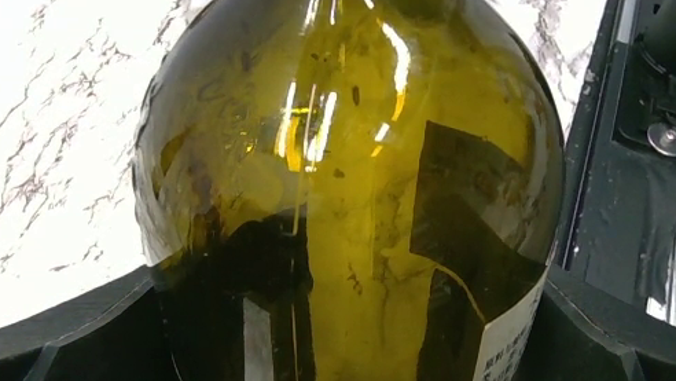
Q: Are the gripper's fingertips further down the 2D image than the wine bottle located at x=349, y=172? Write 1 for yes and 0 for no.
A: 1
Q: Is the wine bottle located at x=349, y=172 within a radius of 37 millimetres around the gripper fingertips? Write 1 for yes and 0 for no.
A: 0
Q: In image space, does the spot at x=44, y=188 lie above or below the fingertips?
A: above
